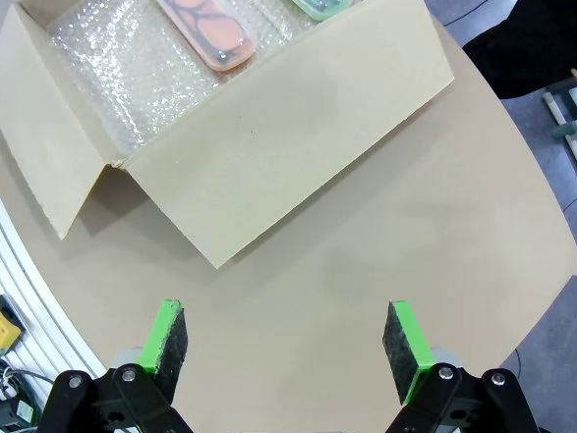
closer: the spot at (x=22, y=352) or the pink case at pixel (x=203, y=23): The pink case at pixel (x=203, y=23)
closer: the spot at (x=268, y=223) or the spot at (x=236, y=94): The spot at (x=236, y=94)
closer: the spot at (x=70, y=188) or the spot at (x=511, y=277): The spot at (x=70, y=188)
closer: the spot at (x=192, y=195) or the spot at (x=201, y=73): The spot at (x=192, y=195)
